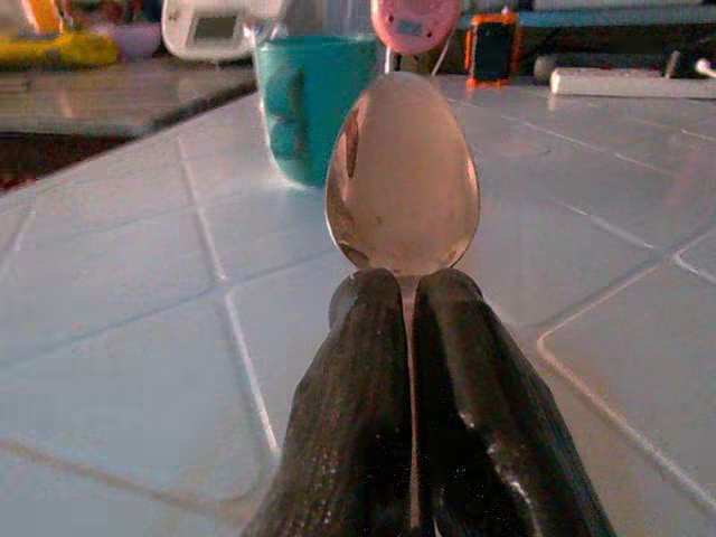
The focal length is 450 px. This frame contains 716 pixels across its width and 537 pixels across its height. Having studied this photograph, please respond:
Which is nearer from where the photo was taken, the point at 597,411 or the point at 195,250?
the point at 597,411

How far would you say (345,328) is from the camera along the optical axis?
2.83 inches

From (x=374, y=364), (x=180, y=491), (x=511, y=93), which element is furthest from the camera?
(x=511, y=93)

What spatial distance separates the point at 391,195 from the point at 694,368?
0.118 metres

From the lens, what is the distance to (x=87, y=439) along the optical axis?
5.14 inches

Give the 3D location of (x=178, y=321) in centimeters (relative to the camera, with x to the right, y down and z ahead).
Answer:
(-7.0, 2.4, 17.6)

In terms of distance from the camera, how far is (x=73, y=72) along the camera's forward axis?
87.9 centimetres

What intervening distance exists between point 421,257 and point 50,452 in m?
0.118

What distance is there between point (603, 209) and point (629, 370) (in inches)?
5.42

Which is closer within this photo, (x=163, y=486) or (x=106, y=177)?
(x=163, y=486)

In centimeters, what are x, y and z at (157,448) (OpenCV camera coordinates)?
(-5.7, 5.3, 12.7)

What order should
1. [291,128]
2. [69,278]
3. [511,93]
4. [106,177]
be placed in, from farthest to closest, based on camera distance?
1. [511,93]
2. [106,177]
3. [291,128]
4. [69,278]

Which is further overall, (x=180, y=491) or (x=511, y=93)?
(x=511, y=93)

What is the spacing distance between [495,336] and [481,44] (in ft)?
2.004

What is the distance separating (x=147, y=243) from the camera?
23.4 cm

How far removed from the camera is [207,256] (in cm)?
22.0

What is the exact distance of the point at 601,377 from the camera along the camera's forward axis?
0.145 meters

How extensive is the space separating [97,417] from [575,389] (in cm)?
14.8

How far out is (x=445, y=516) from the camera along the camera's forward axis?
6.5 centimetres

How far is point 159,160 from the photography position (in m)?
0.356

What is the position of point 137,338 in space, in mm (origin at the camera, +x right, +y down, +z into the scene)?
(-82, 29, 169)

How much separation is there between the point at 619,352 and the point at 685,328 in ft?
0.110

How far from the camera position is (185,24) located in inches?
34.14
